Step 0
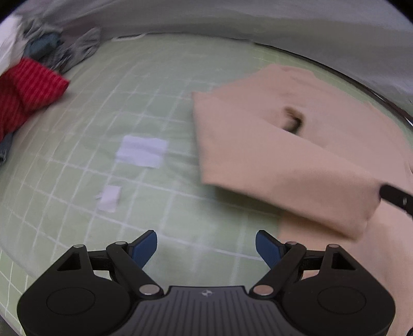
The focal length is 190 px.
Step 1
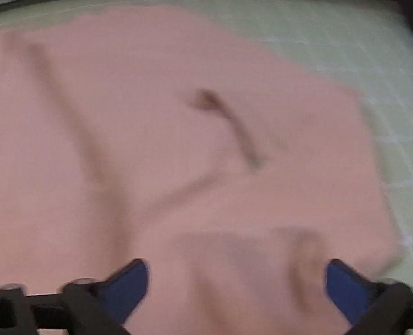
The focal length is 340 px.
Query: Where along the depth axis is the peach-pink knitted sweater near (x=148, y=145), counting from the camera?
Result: 24.9 cm
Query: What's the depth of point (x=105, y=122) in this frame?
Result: 25.9 cm
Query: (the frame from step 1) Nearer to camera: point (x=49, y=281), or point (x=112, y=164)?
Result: point (x=49, y=281)
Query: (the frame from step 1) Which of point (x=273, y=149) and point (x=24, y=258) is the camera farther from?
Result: point (x=273, y=149)
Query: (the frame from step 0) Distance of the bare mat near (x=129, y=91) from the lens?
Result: 26.4 cm
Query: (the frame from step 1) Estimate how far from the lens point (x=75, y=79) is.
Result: 28.4 cm
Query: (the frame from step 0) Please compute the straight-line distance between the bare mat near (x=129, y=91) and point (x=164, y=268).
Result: 26.5 cm
